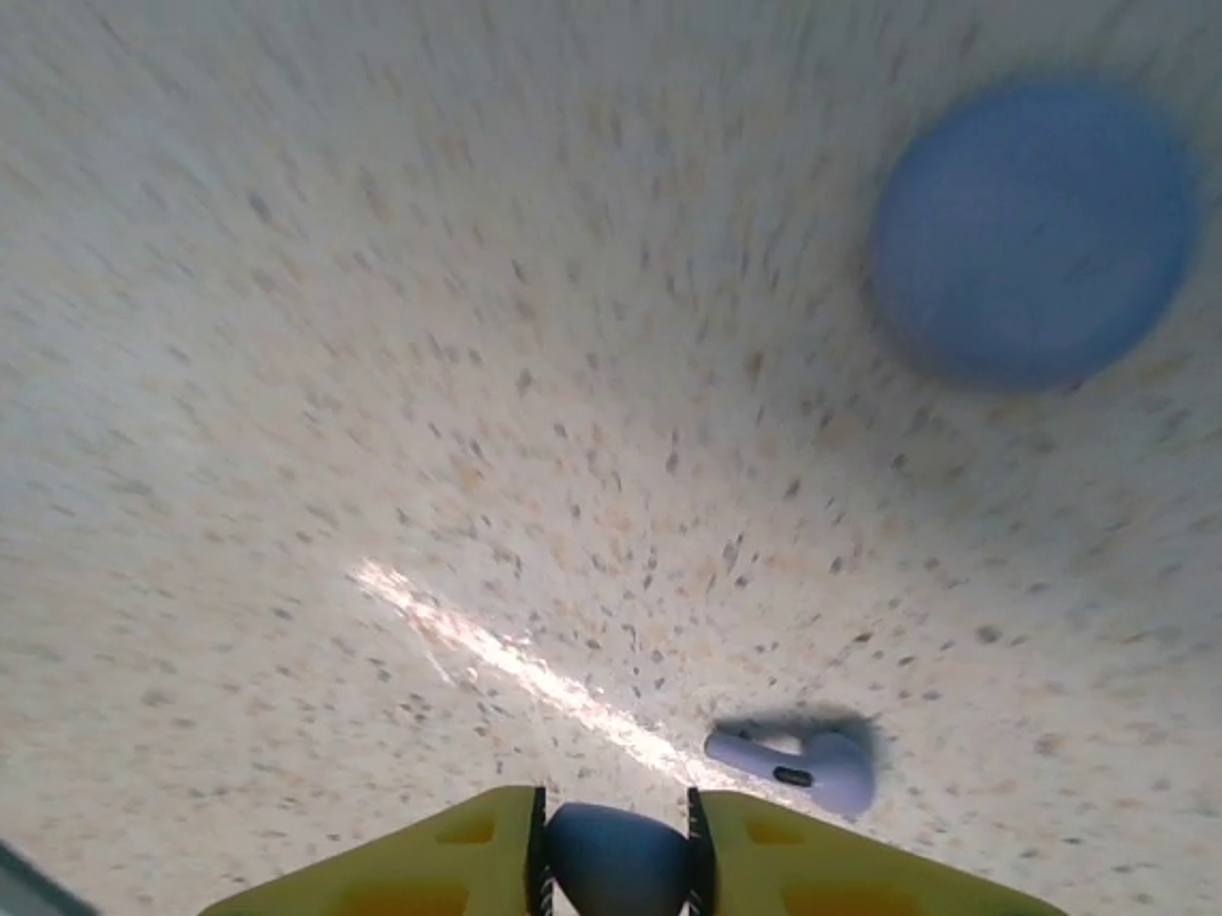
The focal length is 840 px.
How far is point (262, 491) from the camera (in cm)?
19.5
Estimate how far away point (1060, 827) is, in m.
0.160
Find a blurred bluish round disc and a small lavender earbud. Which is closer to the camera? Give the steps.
Blurred bluish round disc: at (1034, 234), depth ≈ 12.8 cm
Small lavender earbud: at (617, 867), depth ≈ 8.2 cm
Compare the depths: 8.2 < 12.8
Closer to the camera: small lavender earbud
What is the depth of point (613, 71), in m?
0.161
